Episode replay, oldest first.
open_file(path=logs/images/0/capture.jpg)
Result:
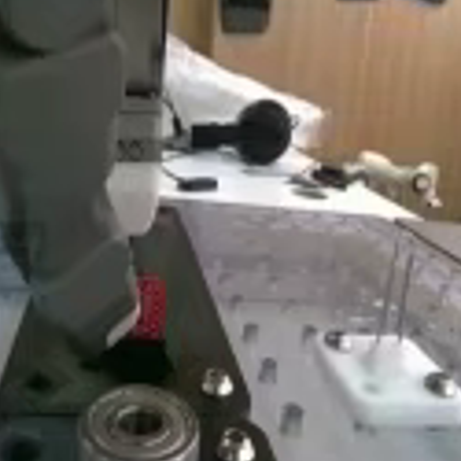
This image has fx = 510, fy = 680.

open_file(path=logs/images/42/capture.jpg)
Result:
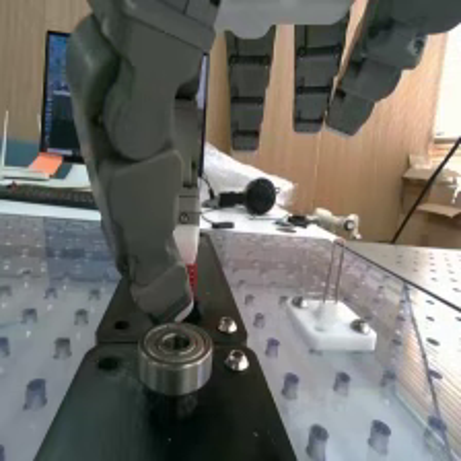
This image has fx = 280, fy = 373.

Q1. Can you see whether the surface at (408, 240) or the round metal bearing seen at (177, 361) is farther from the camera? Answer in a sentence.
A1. It would be the surface at (408, 240).

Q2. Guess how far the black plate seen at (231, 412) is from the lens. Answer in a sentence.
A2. The black plate seen at (231, 412) sits about 0.091m away.

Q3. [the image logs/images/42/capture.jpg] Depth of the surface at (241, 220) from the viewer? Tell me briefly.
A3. Depth: 0.849m.

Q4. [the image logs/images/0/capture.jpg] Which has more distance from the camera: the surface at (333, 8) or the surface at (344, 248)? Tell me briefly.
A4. The surface at (333, 8), I'd say.

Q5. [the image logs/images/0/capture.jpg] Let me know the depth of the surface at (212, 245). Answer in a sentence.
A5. It's roughly 0.295m from the lens.

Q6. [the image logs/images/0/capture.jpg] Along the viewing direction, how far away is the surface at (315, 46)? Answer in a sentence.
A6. The camera is 2.608m from the surface at (315, 46).

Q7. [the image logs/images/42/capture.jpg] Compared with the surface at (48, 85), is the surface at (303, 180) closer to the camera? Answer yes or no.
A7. no

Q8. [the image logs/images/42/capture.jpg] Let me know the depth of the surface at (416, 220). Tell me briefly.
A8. Around 2.873m.

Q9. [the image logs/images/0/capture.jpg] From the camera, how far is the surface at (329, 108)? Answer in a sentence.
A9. The depth is 2.697m.

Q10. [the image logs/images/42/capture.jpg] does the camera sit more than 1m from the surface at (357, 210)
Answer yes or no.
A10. yes

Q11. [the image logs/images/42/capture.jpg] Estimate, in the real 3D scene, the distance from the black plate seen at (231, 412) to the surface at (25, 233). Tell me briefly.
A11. 0.266m

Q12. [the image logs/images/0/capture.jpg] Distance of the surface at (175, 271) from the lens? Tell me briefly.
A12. Estimated at 0.225m.

